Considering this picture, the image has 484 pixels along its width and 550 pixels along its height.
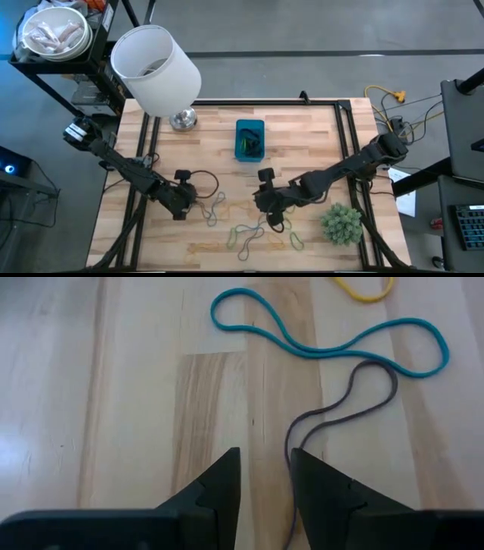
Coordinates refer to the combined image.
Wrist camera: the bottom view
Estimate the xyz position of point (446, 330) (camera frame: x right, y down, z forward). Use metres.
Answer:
(0.118, -0.050, 0.142)

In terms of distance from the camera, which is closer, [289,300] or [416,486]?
[416,486]

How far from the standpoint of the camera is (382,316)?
147 millimetres

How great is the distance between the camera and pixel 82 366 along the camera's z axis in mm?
157

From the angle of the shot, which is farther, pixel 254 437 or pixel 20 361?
pixel 20 361

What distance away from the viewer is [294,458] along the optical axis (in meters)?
0.101

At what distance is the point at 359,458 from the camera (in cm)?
13.0

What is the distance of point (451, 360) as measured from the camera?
138 mm

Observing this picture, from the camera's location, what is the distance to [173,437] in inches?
5.58

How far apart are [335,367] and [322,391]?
1.6cm

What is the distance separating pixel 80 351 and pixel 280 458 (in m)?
0.146

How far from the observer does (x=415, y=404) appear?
5.28 inches

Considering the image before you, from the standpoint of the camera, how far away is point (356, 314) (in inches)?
5.86

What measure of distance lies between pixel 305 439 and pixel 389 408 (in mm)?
50

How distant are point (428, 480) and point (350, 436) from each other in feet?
0.144

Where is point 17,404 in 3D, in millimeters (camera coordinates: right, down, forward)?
(-146, -7, 155)
